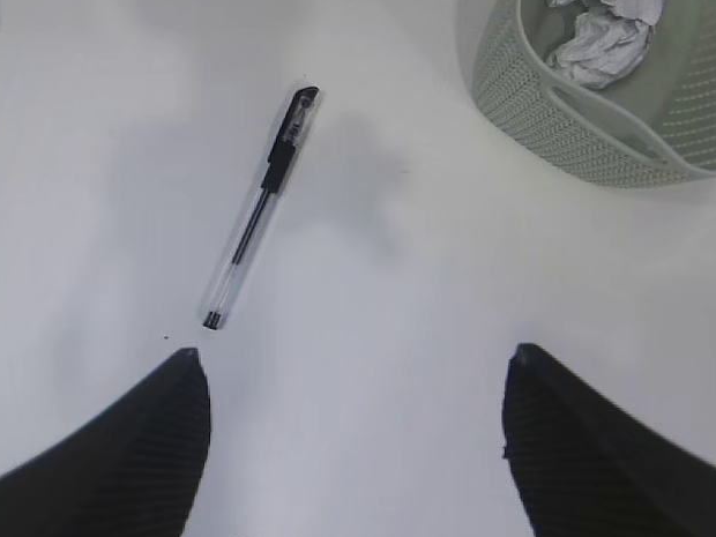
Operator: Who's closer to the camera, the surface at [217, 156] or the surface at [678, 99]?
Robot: The surface at [217, 156].
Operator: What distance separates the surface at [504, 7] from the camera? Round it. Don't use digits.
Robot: Twenty-nine centimetres.
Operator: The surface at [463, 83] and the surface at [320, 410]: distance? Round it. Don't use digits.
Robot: Twenty-two centimetres.
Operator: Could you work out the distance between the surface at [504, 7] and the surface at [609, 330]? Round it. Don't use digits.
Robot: Twenty centimetres.
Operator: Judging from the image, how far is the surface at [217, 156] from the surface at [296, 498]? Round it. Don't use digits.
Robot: Nineteen centimetres.
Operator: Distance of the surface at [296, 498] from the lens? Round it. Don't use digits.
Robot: Thirty-one centimetres.
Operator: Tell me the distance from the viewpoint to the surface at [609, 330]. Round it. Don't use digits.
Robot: Thirty-six centimetres.
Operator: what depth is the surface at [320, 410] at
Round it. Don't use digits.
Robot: Thirty-two centimetres.
